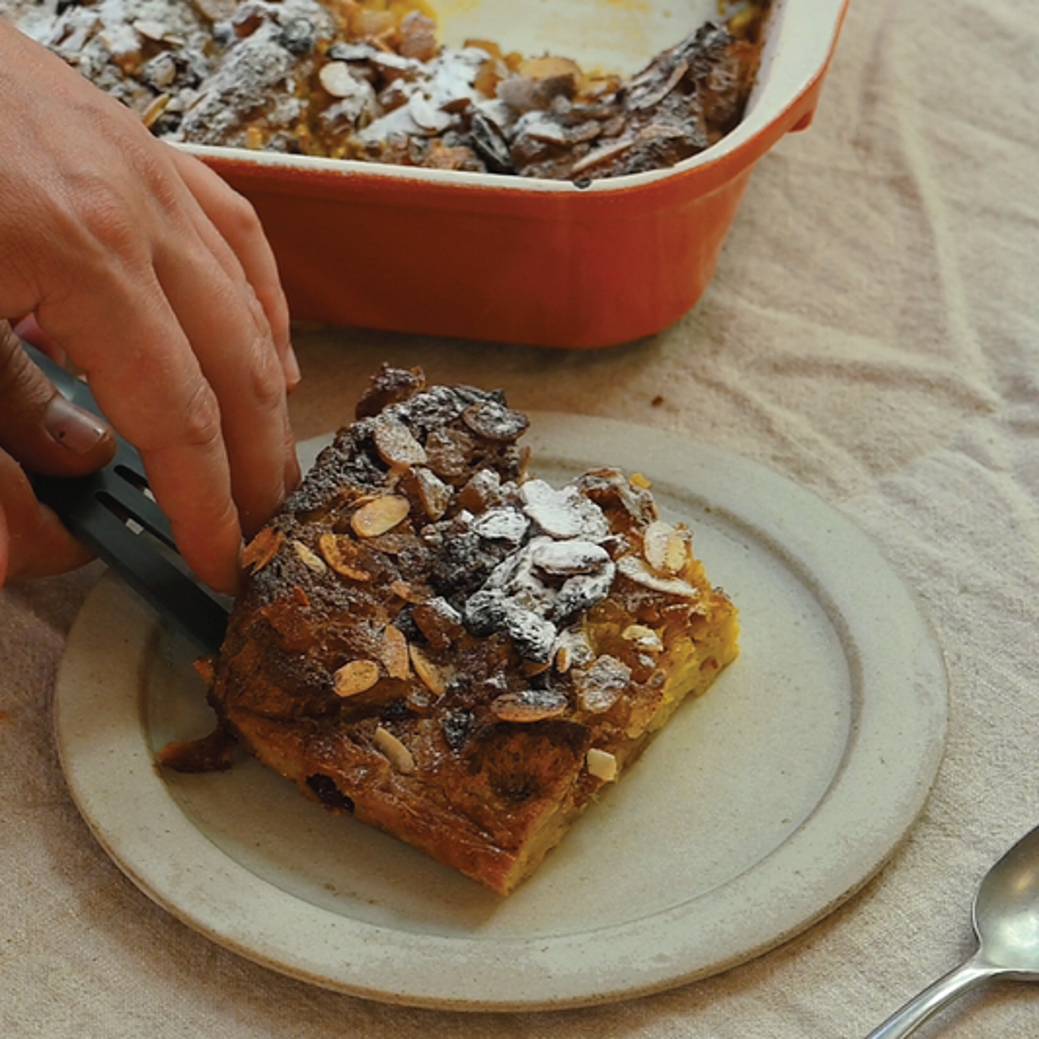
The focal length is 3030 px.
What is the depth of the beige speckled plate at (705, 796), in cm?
70.1
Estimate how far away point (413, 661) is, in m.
0.704
